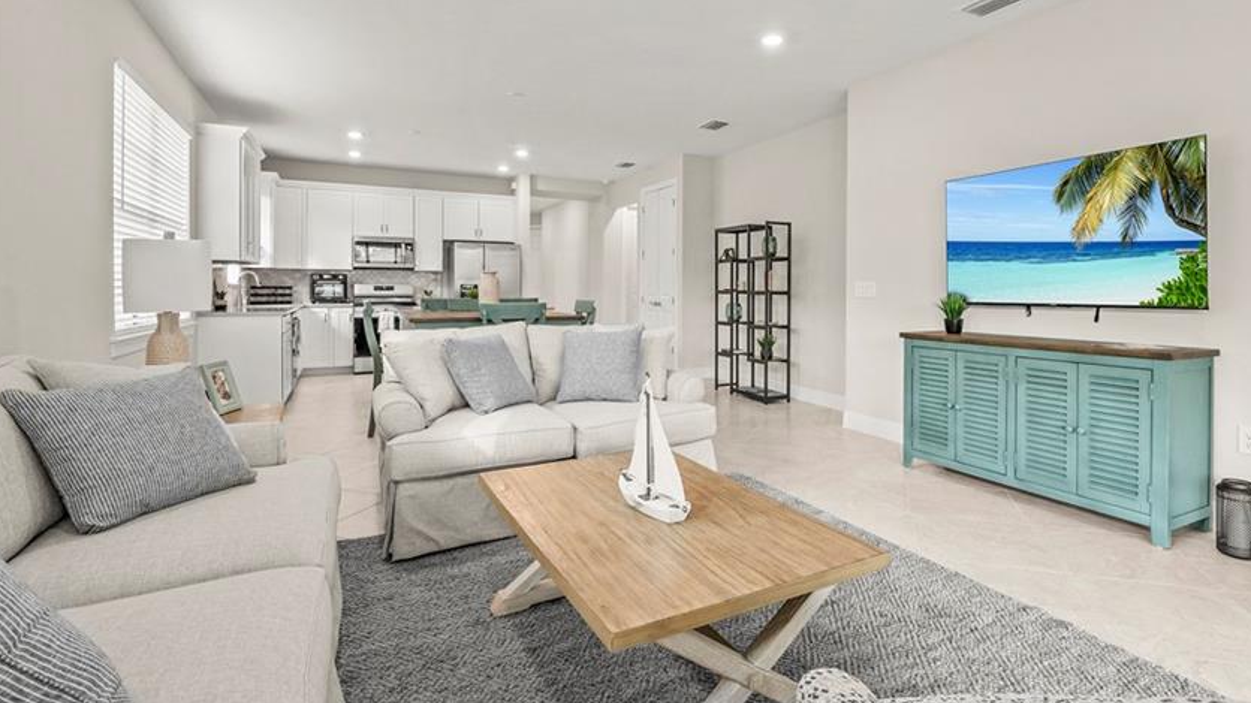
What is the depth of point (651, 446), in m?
1.840
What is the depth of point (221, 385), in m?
2.785
